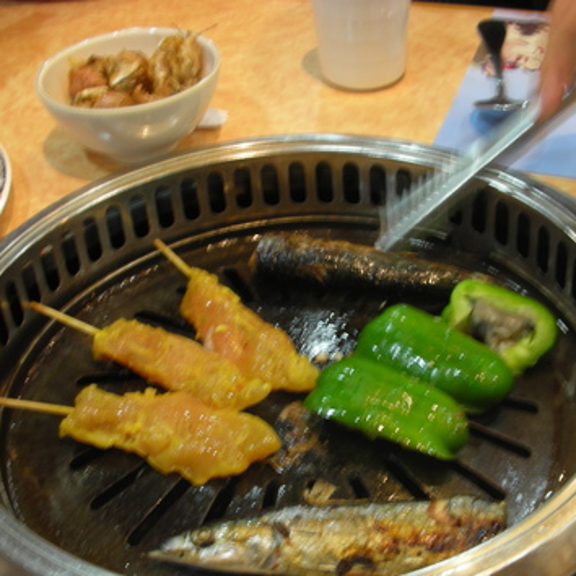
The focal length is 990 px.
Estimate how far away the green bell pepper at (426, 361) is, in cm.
50.3
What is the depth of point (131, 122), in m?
0.601
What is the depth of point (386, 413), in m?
0.468
